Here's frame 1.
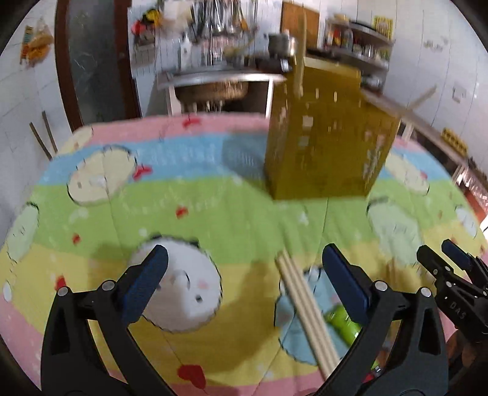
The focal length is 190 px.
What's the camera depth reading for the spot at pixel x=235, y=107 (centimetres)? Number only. 127.4
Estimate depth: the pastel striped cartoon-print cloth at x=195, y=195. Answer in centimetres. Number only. 22.1
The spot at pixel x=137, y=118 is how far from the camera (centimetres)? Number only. 124.2
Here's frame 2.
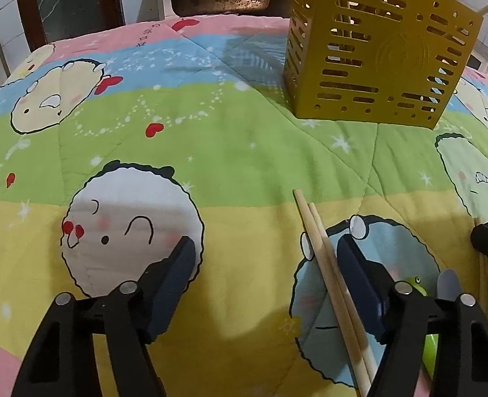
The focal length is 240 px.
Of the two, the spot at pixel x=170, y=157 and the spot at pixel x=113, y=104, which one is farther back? spot at pixel x=113, y=104
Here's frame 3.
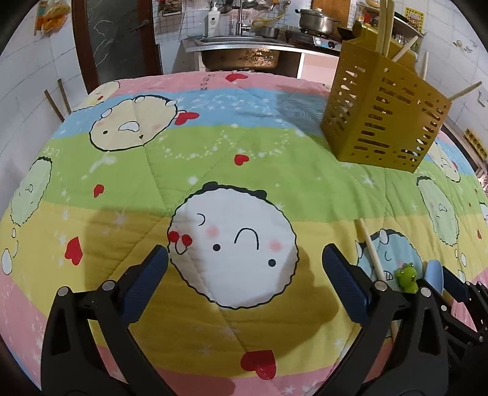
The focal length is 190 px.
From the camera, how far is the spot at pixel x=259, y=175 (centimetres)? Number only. 16.7
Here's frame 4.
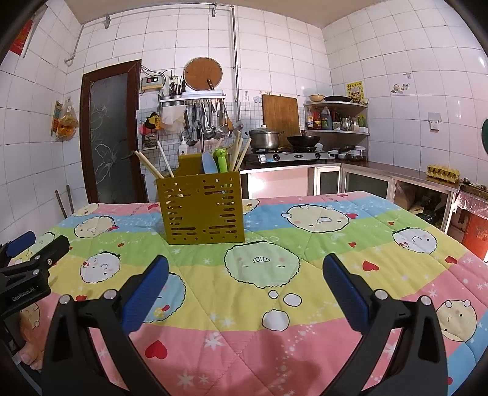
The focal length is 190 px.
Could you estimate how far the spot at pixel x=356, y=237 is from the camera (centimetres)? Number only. 29.6
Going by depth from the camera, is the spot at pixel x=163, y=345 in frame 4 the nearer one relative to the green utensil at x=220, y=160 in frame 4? yes
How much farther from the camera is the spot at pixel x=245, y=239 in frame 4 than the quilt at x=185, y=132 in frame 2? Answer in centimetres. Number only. 18.0
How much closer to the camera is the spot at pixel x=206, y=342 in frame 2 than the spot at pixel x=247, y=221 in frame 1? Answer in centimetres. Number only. 10.1
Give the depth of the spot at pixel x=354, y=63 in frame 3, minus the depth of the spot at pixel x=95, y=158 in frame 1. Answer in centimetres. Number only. -13.1
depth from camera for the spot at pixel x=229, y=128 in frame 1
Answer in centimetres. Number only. 33.5
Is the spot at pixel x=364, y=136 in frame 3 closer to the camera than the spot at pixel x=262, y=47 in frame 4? yes
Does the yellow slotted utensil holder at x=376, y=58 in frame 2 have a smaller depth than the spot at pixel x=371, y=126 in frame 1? yes
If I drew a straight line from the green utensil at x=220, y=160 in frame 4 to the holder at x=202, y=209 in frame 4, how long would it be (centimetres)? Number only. 10.2
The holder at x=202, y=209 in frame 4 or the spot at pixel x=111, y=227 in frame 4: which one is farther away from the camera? spot at pixel x=111, y=227 in frame 4
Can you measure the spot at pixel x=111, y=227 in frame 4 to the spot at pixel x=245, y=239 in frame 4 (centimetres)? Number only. 35.3
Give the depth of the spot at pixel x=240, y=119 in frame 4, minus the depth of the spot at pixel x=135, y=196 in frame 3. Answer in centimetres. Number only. 153.3
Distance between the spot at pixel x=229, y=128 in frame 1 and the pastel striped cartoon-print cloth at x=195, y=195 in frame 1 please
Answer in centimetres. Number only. 17.1
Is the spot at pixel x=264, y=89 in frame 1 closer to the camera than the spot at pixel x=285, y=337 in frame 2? no
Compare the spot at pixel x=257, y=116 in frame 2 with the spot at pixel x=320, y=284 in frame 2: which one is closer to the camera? spot at pixel x=320, y=284 in frame 2
